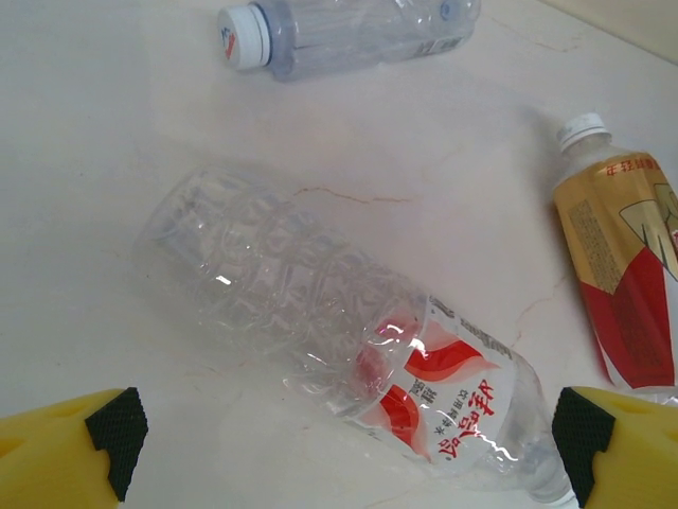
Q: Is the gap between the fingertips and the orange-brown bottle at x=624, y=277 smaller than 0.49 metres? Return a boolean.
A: true
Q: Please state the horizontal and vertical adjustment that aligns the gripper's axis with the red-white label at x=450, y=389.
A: 0.040 metres right / 0.043 metres down
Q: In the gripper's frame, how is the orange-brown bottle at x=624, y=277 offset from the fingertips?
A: 0.165 metres right / 0.045 metres down / 0.145 metres forward
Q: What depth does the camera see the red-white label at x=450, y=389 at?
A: 0.157 metres
